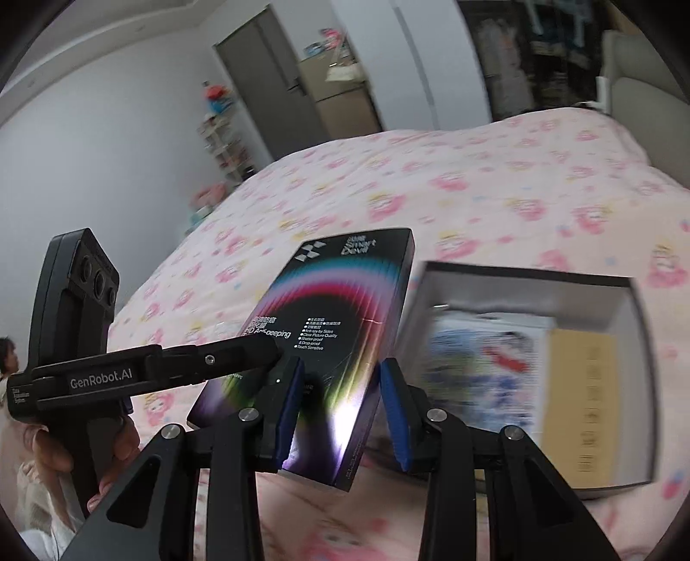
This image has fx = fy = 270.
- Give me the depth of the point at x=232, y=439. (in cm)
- approximately 6.6 cm
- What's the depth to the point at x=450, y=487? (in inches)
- approximately 2.0 in
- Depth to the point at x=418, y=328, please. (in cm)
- approximately 30.6 cm
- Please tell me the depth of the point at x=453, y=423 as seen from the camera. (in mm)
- approximately 75 mm
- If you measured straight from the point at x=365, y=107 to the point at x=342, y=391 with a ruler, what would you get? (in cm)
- approximately 208.8 cm
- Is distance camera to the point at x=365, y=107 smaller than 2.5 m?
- yes
